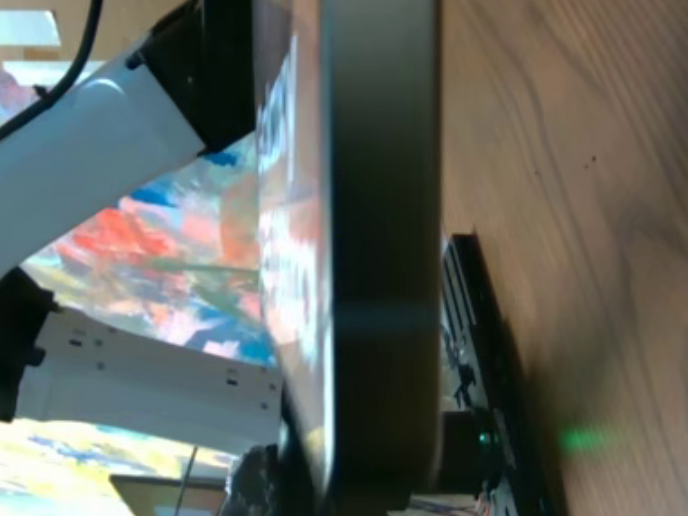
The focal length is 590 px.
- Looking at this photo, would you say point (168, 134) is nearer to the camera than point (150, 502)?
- Yes.
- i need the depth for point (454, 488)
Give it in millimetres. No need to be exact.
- About 432 mm.
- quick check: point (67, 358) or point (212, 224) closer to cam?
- Point (67, 358).
